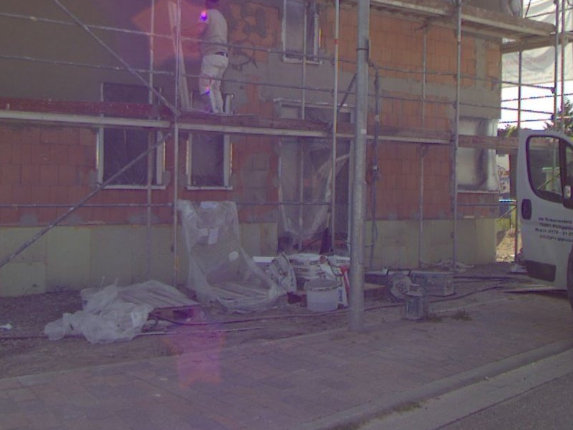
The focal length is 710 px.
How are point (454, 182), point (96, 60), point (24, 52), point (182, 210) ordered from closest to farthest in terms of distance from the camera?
point (24, 52) → point (96, 60) → point (182, 210) → point (454, 182)

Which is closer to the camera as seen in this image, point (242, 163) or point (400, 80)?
point (242, 163)

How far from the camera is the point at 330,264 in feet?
27.5

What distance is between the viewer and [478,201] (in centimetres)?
1396

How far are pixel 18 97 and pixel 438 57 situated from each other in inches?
318

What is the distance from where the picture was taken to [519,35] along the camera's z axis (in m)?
13.8

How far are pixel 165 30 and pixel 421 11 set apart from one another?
5196 millimetres

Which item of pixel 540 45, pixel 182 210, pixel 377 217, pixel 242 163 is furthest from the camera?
pixel 540 45

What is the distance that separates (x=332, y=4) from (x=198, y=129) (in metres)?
2.60

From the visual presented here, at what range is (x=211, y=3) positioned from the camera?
910 centimetres

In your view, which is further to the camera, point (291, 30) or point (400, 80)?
point (400, 80)

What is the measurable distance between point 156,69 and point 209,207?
1.99m

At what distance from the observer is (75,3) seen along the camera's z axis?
8.80m

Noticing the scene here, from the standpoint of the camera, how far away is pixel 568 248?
274 inches

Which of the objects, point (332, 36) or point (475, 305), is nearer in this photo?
point (475, 305)

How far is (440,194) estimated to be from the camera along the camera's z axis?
13264 millimetres

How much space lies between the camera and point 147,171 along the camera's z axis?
9.32 m

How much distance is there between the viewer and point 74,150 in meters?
8.97

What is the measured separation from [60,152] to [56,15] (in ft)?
5.52

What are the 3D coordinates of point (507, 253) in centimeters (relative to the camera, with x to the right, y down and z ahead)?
(435, 70, 1478)

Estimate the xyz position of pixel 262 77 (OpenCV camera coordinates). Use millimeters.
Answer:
(-376, -2009, 10712)

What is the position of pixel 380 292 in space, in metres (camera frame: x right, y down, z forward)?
(1.13, 0.90, 8.92)

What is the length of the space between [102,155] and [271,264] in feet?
11.9
